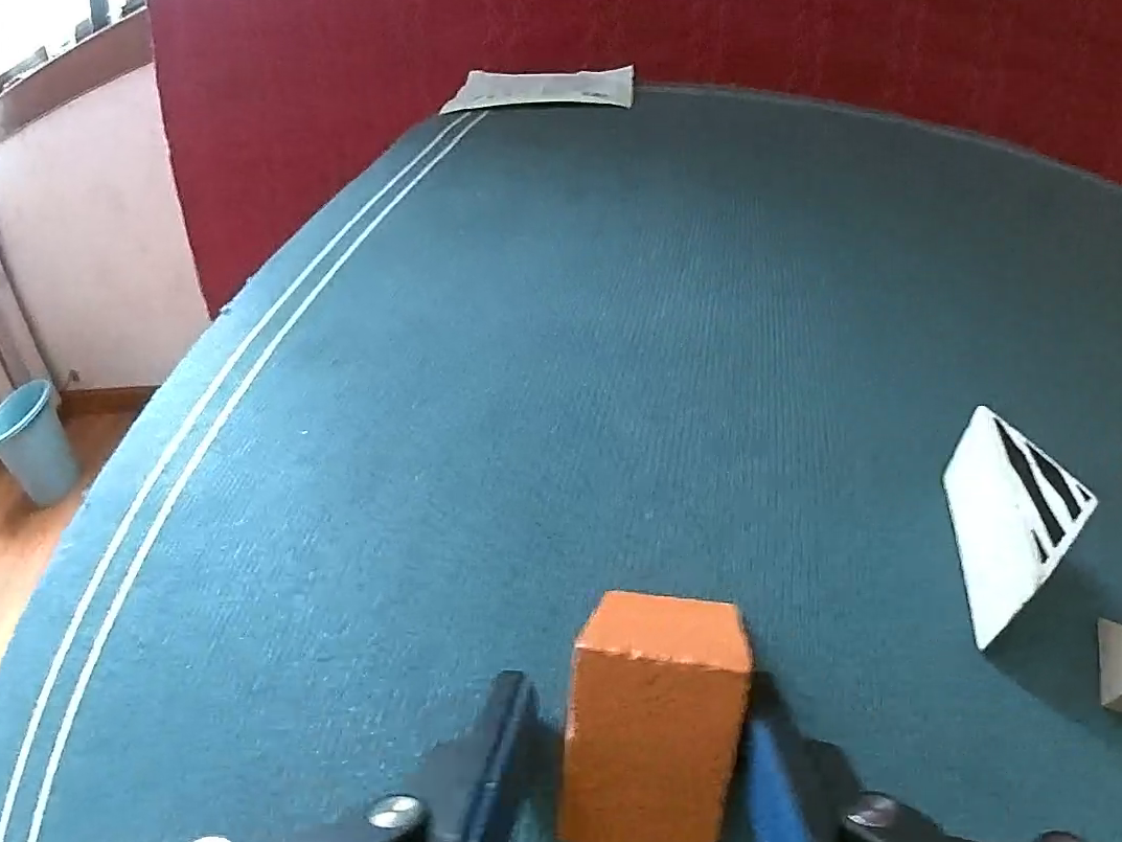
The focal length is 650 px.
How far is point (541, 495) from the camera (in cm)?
16.0
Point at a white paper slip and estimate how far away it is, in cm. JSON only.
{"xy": [593, 85], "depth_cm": 40.3}
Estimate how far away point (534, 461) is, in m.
0.167
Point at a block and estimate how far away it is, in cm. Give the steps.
Location: (663, 670)
Edges: (568, 718), (740, 738)
Span in the image = sqrt((740 - 568)^2 + (738 - 718)^2) = 173 px
Physical span: about 2.9 cm
Distance from the camera = focal length * physical span / span in the image = 650 * 2.9 / 173 = 10.9 cm
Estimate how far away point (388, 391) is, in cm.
18.3
